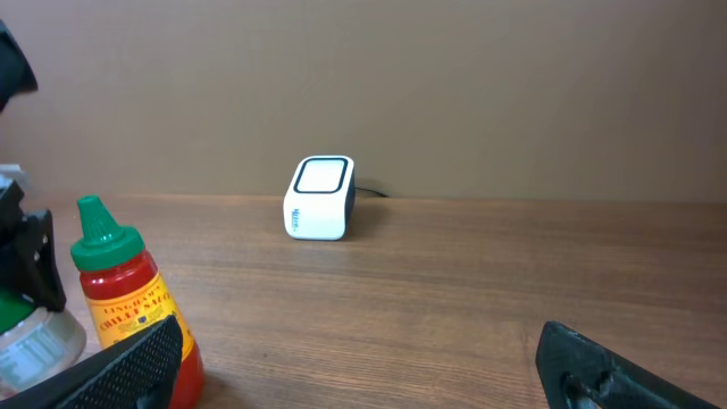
- Check: the point at (478, 192) nearer than 400mm to camera? Write 1 for yes and 0 for no.
= 0
- Check: the point at (428, 119) nearer than 300mm to camera? Write 1 for yes and 0 for no.
= 0
- Check: the point at (268, 142) nearer than 1000mm to camera? Write 1 for yes and 0 for no.
= 1
- Check: the point at (627, 197) nearer than 370mm to camera? Write 1 for yes and 0 for no.
= 0
